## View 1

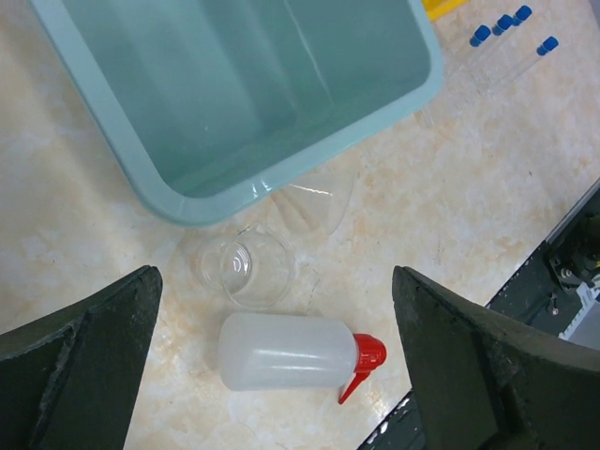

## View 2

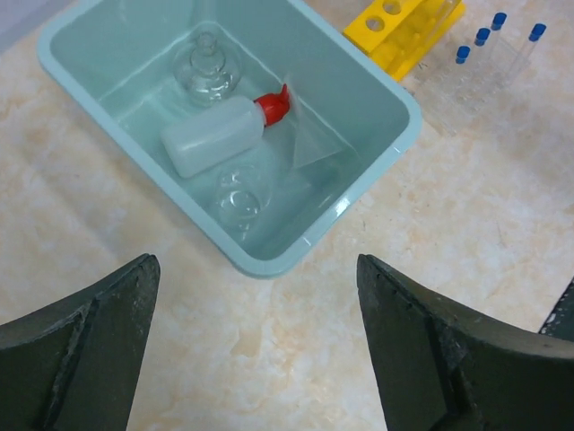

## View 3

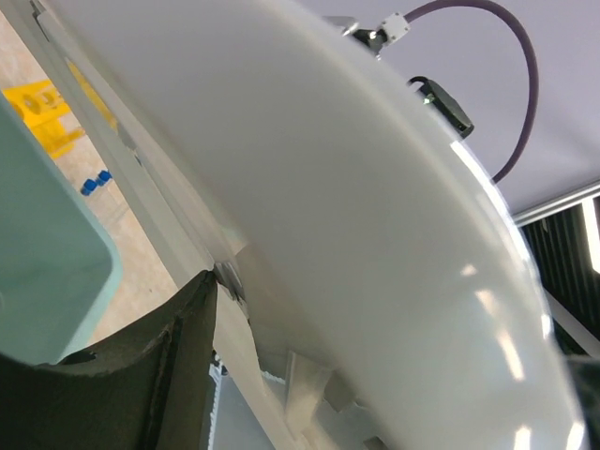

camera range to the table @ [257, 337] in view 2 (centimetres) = 41.5
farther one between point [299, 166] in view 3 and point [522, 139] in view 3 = point [522, 139] in view 3
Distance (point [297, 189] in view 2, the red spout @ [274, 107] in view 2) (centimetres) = 9.7
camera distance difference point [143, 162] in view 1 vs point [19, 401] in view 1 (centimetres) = 11.0
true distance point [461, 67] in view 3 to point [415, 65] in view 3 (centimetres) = 9.1
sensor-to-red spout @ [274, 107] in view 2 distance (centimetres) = 44.0
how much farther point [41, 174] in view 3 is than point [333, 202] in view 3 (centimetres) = 19.4
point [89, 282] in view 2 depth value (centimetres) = 40.0
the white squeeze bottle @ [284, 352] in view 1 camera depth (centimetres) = 30.8
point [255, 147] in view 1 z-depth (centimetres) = 35.4
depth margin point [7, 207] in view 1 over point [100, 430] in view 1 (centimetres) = 17.0
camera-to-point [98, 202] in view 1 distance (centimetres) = 29.6
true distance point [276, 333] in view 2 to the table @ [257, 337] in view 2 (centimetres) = 2.1
